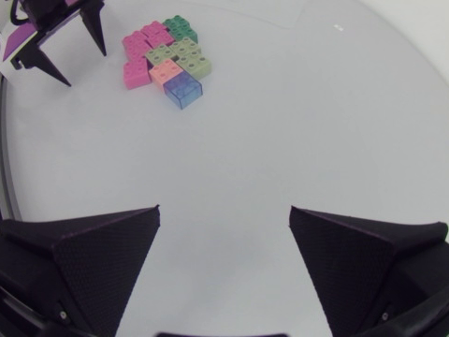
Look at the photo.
width (the translucent blue square duplo brick at pixel <182, 87>):
0.035 m.
measured distance the translucent blue square duplo brick at pixel <182, 87> to the green brick at pixel <195, 64>:
0.035 m.
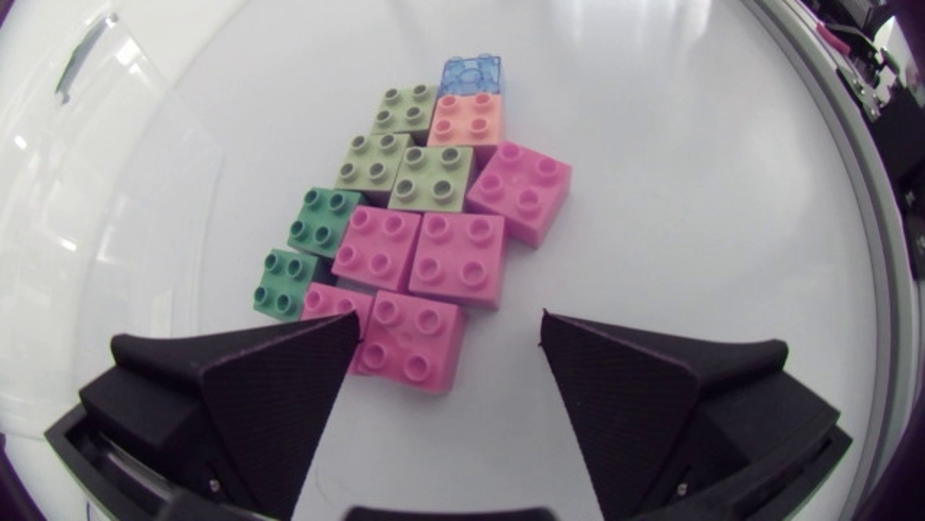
width (the small green brick at pixel <438, 167>):
0.030 m.
measured distance the small green brick at pixel <438, 167> to the lime-green brick at pixel <406, 107>:
0.043 m.
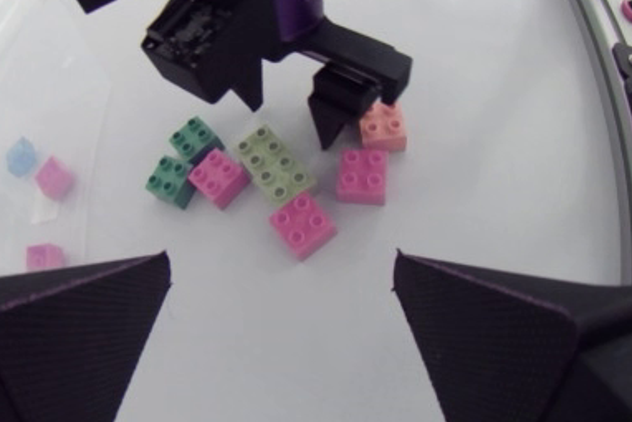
measured distance the pink brick at pixel <217, 177> to the small green brick at pixel <169, 184>:
0.039 m.
